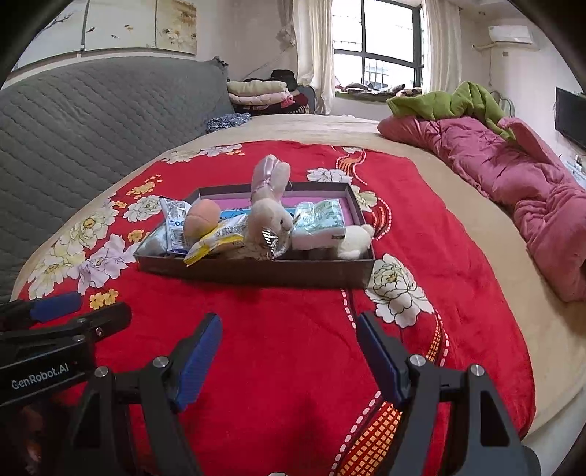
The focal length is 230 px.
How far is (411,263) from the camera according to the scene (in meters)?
0.27

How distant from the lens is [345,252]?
22.1 cm

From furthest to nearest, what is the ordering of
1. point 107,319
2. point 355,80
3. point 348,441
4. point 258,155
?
point 355,80, point 258,155, point 348,441, point 107,319

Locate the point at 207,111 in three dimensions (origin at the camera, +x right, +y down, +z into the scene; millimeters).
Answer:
(-542, -935, 1163)

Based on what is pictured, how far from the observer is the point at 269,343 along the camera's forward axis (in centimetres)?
19.3

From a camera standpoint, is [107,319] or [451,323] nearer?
[107,319]

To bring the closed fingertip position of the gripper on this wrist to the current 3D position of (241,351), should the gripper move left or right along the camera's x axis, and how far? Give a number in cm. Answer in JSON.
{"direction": "left", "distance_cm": 4.6}

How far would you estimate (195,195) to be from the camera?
41.0 cm

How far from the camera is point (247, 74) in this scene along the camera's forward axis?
1849mm

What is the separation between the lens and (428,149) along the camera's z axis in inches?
30.76

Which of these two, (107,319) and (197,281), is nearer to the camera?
(107,319)

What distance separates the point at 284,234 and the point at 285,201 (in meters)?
0.20

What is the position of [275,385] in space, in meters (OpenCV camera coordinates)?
(-0.013, 0.105, 0.161)

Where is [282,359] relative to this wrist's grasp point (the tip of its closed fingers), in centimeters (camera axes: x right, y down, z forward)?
(-0.9, 5.3, 5.2)

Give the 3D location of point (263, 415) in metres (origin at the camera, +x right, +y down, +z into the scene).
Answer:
(-0.021, 0.122, 0.140)

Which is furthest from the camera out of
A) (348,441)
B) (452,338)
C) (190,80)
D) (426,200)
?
(190,80)

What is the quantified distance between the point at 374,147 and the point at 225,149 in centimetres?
53.9

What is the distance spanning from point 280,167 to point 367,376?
0.697ft

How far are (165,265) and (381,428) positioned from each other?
277 mm

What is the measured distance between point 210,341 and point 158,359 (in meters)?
0.03

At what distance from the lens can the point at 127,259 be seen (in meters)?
0.28

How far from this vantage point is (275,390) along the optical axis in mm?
158

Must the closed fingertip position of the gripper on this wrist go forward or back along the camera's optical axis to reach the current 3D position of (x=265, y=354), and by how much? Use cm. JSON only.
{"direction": "forward", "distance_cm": 5.5}

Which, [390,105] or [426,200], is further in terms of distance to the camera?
[390,105]

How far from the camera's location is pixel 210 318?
0.351ft

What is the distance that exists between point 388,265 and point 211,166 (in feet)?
1.72

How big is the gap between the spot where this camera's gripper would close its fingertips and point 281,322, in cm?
8.4
